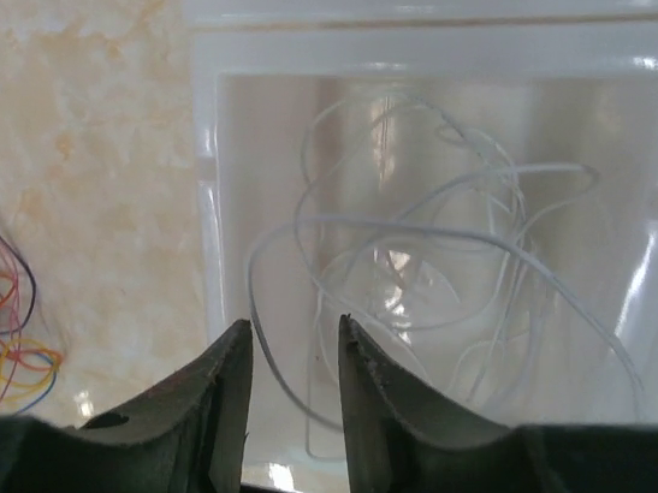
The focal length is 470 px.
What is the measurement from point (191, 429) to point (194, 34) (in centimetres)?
18.4

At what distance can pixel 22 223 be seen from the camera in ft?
0.890

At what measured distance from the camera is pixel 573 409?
19.7 cm

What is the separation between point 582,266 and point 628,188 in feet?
0.103

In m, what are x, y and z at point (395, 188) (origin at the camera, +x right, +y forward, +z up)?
(0.026, 0.193, 0.023)

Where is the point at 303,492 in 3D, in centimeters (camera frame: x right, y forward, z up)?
(-1.5, 26.5, -14.2)

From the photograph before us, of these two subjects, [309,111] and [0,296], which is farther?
[0,296]

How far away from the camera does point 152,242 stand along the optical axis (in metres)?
0.245

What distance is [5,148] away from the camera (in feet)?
0.845

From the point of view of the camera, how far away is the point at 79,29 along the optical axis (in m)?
0.220

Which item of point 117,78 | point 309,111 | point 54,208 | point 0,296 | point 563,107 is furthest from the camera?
point 0,296

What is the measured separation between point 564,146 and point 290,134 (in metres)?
0.104

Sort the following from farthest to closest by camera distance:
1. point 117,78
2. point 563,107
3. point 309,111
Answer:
point 117,78 > point 309,111 > point 563,107

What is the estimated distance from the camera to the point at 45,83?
236mm

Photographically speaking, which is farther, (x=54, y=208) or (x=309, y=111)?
(x=54, y=208)

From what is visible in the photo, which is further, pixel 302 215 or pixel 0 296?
pixel 0 296

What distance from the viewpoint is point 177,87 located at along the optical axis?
0.213 metres

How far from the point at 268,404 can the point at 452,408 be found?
186 millimetres

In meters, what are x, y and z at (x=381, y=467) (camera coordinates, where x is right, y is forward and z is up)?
(0.008, 0.068, -0.032)

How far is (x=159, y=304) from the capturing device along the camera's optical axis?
0.841 ft

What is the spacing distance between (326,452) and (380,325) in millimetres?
89

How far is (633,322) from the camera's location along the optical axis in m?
0.181

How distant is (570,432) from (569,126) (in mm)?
159
